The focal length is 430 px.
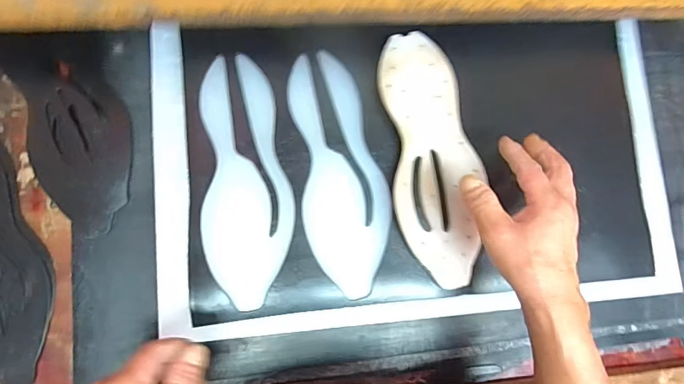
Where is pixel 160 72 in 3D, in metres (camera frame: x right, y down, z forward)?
(-0.199, -0.132, 0.476)

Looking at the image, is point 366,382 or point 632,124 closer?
point 366,382

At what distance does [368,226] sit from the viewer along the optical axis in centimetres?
48.2

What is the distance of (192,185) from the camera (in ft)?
1.533

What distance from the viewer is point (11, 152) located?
1.567 feet

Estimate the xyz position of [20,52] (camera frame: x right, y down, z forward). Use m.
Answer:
(-0.356, -0.154, 0.481)

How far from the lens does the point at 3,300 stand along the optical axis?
457 millimetres

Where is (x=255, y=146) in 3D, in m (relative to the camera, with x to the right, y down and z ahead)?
(-0.096, -0.051, 0.482)

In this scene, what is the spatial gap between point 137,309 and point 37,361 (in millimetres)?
107

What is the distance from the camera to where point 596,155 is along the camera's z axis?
0.584 m

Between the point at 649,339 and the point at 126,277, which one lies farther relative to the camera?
the point at 649,339

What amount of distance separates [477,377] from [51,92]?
589 mm

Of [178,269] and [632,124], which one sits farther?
[632,124]

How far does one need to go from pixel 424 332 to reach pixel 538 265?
194mm

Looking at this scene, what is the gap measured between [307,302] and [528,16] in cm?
39.6

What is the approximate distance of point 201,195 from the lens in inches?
18.43

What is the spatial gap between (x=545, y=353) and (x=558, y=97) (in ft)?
1.380

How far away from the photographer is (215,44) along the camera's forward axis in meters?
0.484

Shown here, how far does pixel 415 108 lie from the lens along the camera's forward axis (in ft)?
1.572

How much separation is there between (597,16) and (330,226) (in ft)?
1.247

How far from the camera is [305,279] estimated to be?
463mm
